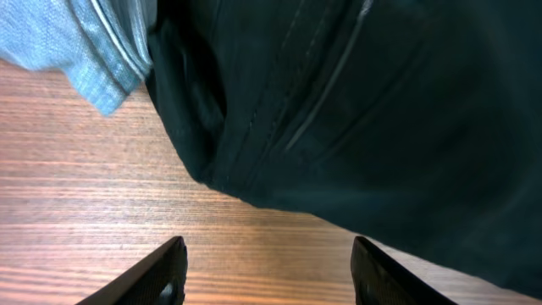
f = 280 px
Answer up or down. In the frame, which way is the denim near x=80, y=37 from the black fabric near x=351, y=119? Up
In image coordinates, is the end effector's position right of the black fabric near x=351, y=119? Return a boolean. False
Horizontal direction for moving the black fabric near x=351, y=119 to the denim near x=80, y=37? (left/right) Left
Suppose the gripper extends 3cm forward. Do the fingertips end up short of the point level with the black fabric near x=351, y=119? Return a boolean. True
